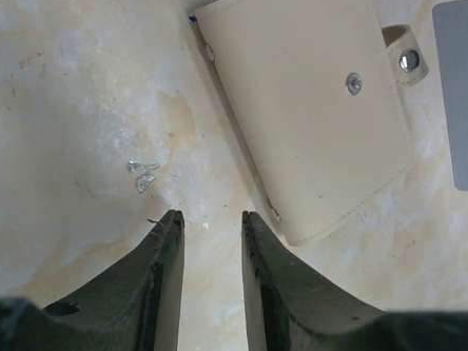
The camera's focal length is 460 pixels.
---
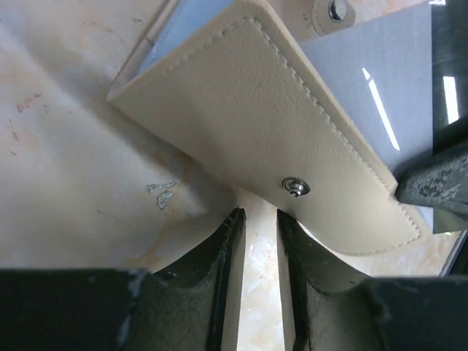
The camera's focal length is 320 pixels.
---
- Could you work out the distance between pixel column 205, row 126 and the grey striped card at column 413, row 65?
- roughly 0.059m
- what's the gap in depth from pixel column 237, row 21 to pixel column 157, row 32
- roughly 0.055m
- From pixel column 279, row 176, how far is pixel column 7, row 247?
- roughly 0.091m
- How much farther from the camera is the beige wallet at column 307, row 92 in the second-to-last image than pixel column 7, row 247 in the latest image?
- 0.075m
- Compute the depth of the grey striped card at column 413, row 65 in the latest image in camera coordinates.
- roughly 0.073m
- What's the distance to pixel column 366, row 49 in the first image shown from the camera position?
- roughly 0.194m
